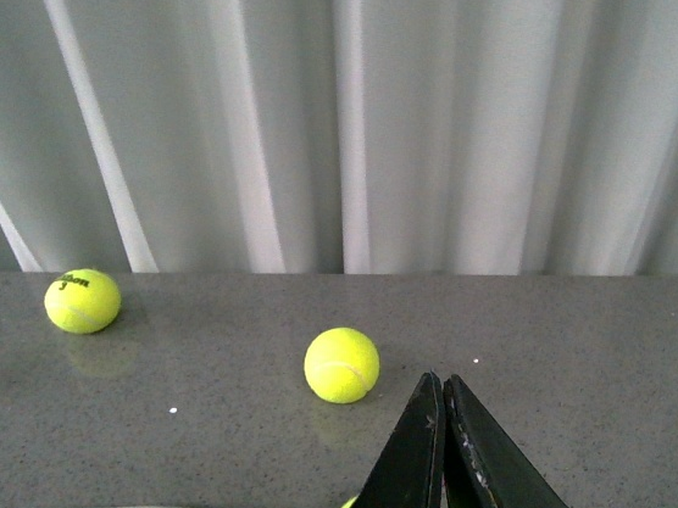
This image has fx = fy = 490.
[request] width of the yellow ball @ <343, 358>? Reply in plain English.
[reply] Around 6.5 cm, I'd say.
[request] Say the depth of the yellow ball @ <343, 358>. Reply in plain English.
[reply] Around 41.6 cm.
